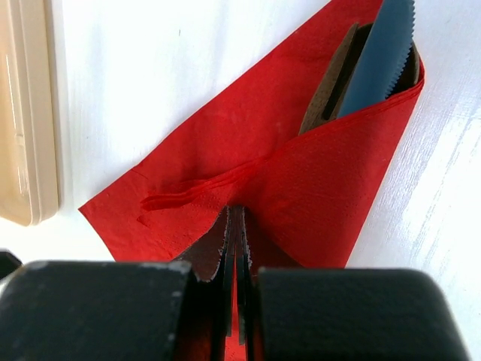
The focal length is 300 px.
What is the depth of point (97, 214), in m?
0.191
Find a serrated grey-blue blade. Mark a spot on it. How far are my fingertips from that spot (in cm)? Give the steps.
Where the fingertips would meet: at (236, 215), depth ≈ 14.9 cm
Serrated grey-blue blade: at (383, 58), depth ≈ 10.1 cm
Ahead = object depth − fingertip depth = 10.1 − 14.9 = -4.8 cm
Right of the fingertips ≈ 5.2 cm
Down from the fingertips ≈ -6.0 cm
Distance = √(ahead² + right² + down²) = √((-4.8)² + 5.2² + (-6.0)²) = 9.3 cm
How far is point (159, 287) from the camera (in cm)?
3.3
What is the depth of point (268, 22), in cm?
12.6
